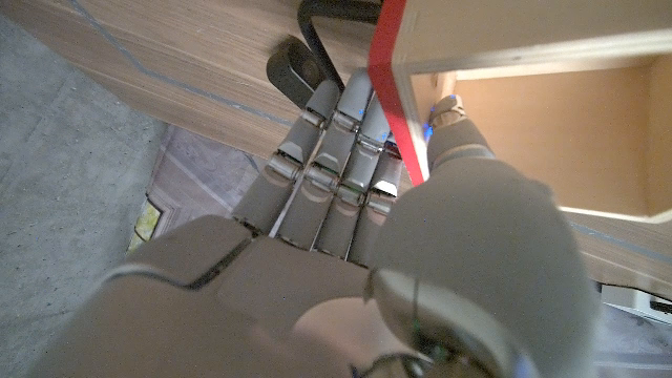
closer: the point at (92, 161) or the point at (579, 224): the point at (579, 224)
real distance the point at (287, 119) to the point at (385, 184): 11.3 inches
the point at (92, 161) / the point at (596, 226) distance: 39.3 inches
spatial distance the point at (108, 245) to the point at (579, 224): 42.2 inches
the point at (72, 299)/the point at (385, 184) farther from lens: the point at (72, 299)
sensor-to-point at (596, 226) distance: 13.4 inches
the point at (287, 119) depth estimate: 14.3 inches
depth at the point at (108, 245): 26.1 inches
